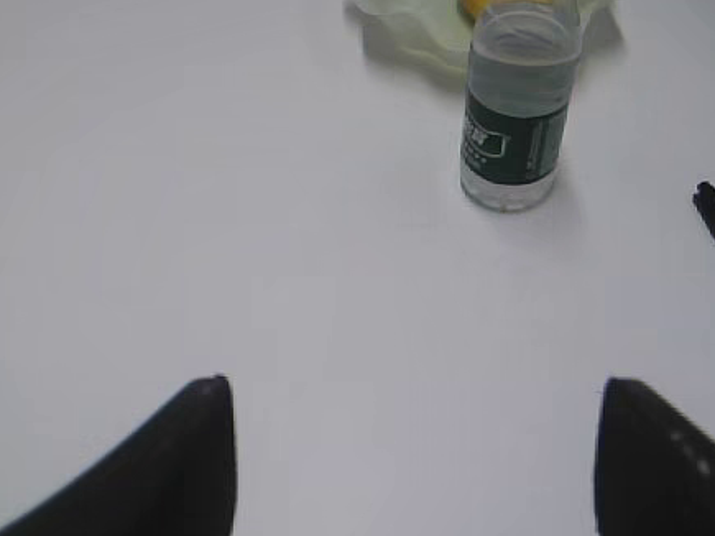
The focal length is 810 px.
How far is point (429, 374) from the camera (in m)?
0.406
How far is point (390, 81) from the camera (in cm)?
57.2
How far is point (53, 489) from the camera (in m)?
0.366
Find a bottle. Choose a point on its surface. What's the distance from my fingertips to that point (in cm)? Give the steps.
Where the fingertips would meet: at (412, 460), depth ≈ 12.0 cm
Bottle: at (528, 28), depth ≈ 38.8 cm
Forward = object depth − fingertip depth = 38.8 − 12.0 = 26.8 cm
Right of the fingertips ≈ 6.2 cm
Down from the fingertips ≈ -12.8 cm
Distance = √(forward² + right² + down²) = √(26.8² + 6.2² + (-12.8)²) = 30.3 cm
